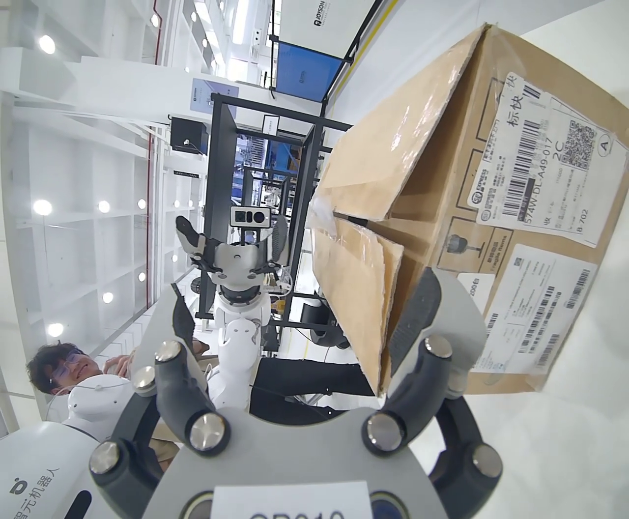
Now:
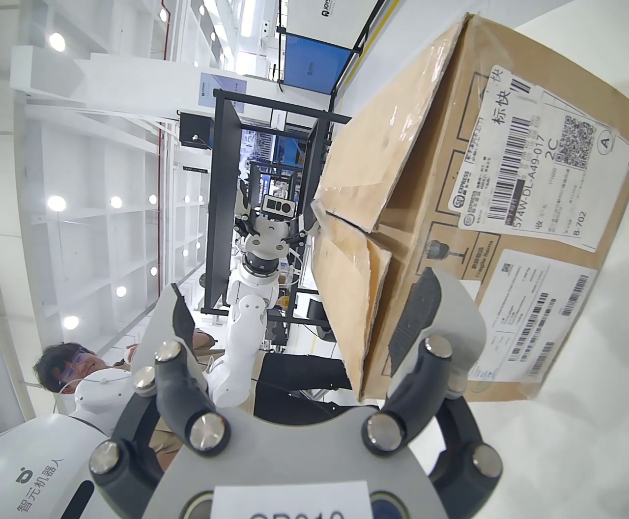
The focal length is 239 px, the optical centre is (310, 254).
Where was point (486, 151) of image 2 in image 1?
[502, 151]
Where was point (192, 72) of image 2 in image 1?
[183, 78]
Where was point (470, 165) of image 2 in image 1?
[487, 164]
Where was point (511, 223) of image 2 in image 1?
[523, 219]
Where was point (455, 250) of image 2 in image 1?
[473, 244]
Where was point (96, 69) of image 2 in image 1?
[86, 72]
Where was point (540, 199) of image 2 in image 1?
[548, 197]
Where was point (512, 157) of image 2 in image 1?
[524, 157]
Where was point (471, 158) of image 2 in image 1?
[488, 157]
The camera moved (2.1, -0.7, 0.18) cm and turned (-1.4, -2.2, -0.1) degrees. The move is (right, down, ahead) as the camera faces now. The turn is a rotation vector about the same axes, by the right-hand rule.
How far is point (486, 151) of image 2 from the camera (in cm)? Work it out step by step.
In image 1: (502, 151)
Lens distortion: too large to triangulate
Depth ≈ 12.4 cm
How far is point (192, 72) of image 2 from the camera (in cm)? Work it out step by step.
In image 1: (183, 78)
Lens distortion: too large to triangulate
Depth ≈ 298.8 cm
